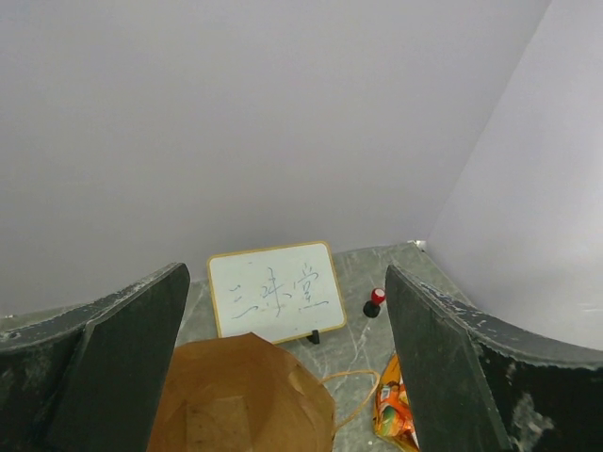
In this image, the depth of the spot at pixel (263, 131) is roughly 73 centimeters.
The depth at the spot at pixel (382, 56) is 72 centimeters.
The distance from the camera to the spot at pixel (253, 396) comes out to 66 centimeters.
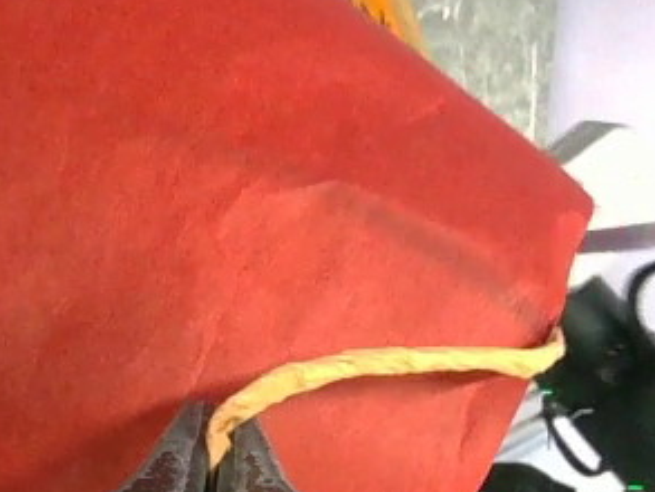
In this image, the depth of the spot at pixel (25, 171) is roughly 19 centimeters.
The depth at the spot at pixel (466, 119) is 22 centimeters.
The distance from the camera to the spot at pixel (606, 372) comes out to 40 centimeters.
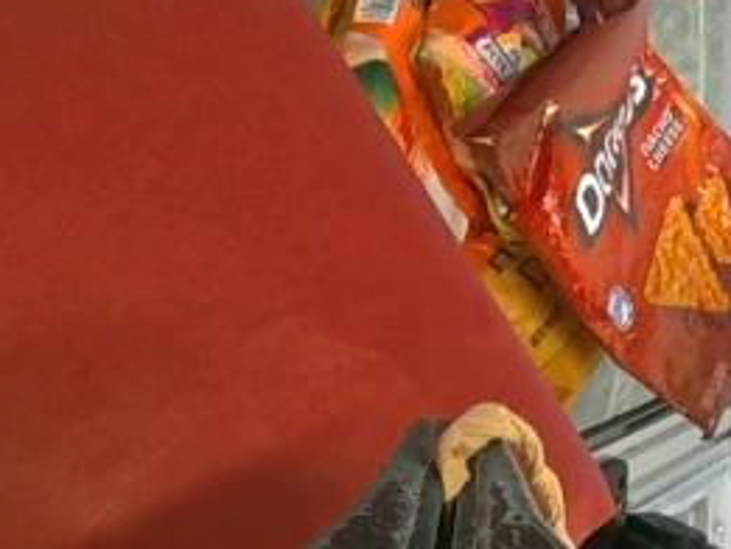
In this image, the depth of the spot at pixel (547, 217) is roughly 54 centimeters.
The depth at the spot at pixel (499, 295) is 58 centimeters.
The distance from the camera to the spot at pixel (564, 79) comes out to 53 centimeters.
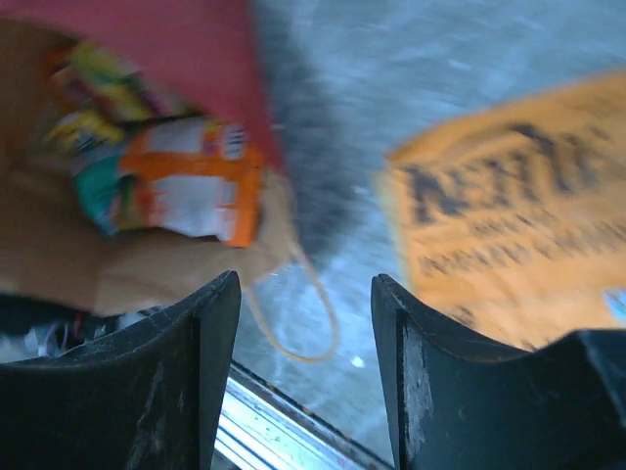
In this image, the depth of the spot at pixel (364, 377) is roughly 36 centimeters.
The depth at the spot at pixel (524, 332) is 26 centimeters.
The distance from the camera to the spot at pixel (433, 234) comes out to 31 centimeters.
